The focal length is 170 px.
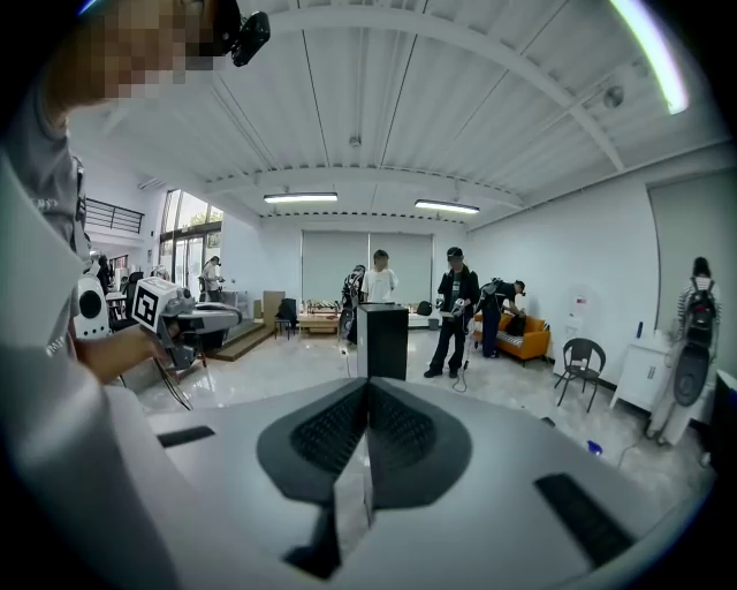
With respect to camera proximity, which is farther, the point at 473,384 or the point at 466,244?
the point at 466,244

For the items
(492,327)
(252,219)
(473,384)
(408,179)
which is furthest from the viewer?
(252,219)

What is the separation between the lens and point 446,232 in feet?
13.748

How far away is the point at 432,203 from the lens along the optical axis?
7.929 ft

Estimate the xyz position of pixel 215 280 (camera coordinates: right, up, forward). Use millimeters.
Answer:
(-3116, 260, 2804)

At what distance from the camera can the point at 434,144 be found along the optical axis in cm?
153.3

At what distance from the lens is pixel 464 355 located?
261.8cm

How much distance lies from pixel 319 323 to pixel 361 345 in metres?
2.390

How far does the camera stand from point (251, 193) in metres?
2.497

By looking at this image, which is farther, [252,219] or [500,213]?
[252,219]

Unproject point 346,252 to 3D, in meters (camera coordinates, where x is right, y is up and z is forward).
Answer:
(-0.630, 0.998, 4.194)

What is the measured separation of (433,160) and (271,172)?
2187mm

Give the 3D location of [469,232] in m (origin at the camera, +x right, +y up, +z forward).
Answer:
(2.586, 1.629, 4.145)

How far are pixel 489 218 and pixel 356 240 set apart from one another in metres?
3.123

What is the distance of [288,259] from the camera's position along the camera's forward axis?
12.918ft

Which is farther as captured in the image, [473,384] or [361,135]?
[473,384]

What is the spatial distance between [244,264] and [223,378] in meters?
3.049

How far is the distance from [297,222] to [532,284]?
5048 mm

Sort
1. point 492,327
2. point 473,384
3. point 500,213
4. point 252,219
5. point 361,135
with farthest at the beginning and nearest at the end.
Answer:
point 252,219, point 500,213, point 492,327, point 473,384, point 361,135

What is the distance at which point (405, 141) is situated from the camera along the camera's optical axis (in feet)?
5.013

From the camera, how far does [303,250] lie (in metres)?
4.064

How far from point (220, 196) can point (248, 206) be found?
795 millimetres

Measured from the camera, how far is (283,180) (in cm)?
199.9
